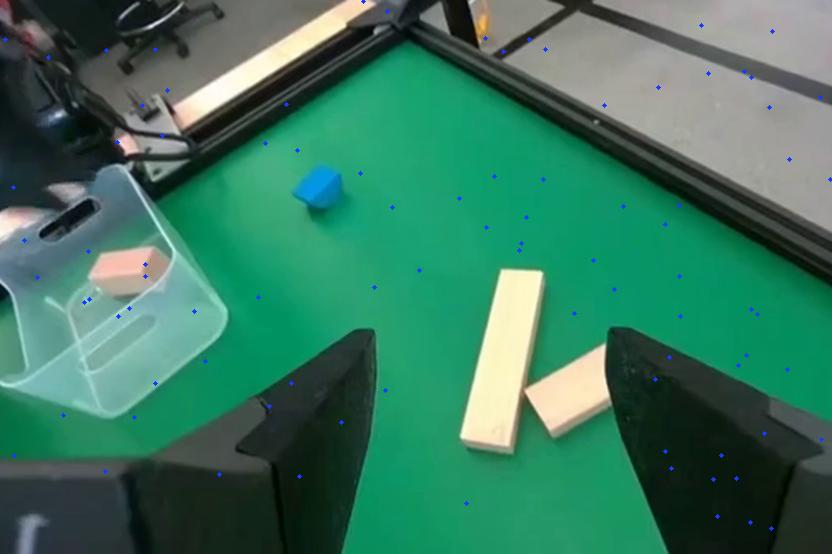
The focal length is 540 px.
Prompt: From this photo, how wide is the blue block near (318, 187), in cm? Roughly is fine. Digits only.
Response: 4

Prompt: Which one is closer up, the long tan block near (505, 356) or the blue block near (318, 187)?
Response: long tan block

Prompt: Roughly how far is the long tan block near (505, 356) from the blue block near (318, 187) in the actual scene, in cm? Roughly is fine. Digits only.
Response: 24

